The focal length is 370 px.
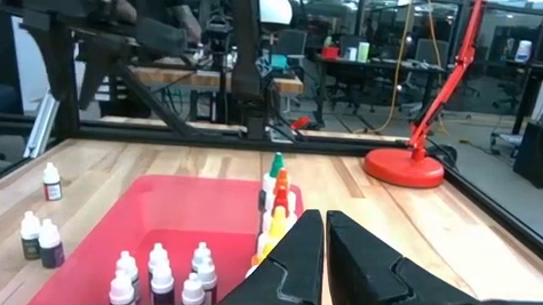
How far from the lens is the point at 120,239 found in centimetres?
37.4

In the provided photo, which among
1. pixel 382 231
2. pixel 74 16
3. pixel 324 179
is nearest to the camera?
pixel 74 16

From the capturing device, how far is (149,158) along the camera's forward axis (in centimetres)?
69.4

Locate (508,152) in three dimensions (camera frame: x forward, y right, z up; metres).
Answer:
(3.703, 2.467, 0.002)

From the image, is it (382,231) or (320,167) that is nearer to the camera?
(382,231)

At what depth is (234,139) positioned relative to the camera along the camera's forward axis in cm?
77.4

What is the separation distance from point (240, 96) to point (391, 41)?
140.81 inches

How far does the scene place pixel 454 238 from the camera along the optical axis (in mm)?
479

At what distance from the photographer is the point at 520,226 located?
491mm

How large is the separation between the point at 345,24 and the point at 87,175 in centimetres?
369.4

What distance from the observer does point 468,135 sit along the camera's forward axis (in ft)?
13.579

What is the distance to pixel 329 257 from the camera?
91 mm

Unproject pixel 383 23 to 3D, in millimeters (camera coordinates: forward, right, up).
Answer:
(3850, 1168, 1339)

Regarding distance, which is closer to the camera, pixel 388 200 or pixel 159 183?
pixel 159 183

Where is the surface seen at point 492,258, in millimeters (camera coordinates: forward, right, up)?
(434, 273, -131)

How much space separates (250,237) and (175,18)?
256 millimetres

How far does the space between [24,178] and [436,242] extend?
59.4 centimetres

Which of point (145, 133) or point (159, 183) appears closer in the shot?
point (159, 183)

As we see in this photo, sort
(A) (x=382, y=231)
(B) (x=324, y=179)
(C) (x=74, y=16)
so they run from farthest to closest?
(B) (x=324, y=179) → (A) (x=382, y=231) → (C) (x=74, y=16)

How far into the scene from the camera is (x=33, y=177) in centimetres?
57.7

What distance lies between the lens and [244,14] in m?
0.625

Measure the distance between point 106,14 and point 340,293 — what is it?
37.3cm

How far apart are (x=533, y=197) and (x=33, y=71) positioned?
13.789 ft
